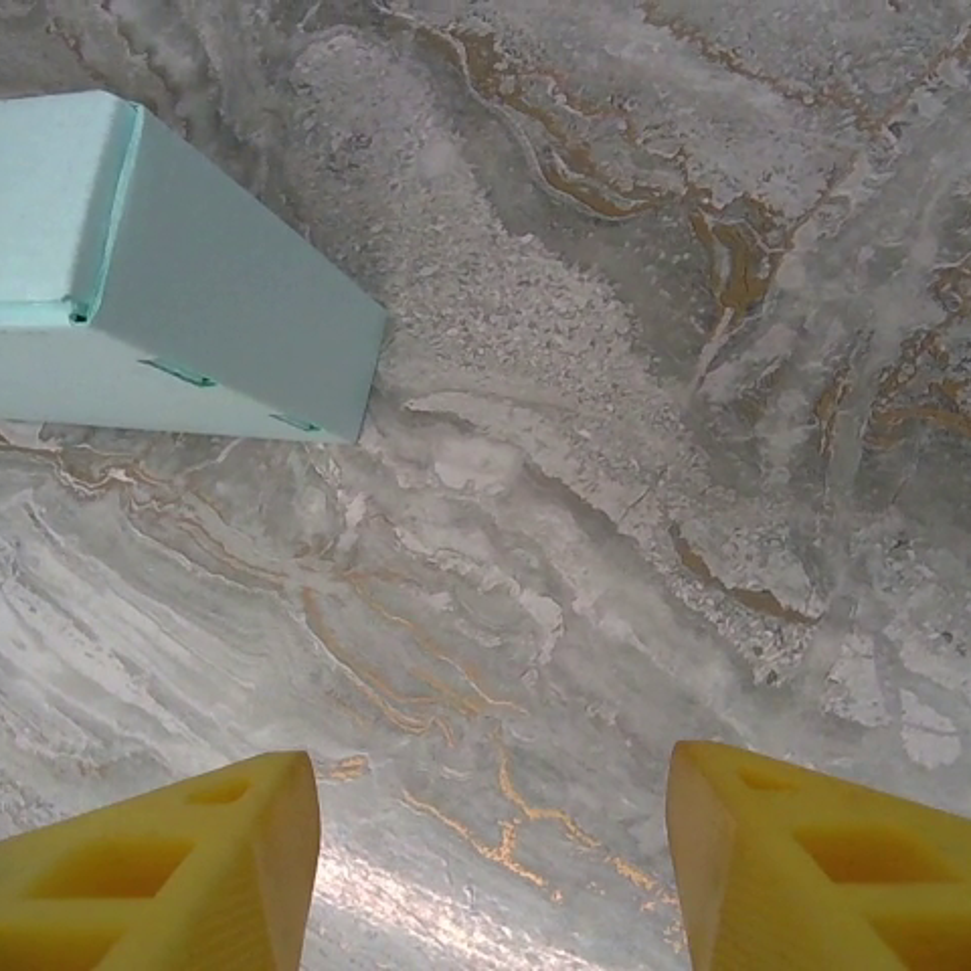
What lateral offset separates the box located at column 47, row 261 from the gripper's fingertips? 7.4 cm to the left
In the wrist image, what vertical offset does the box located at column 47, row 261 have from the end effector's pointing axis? 5.0 cm up
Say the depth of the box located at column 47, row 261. ~13.2 cm
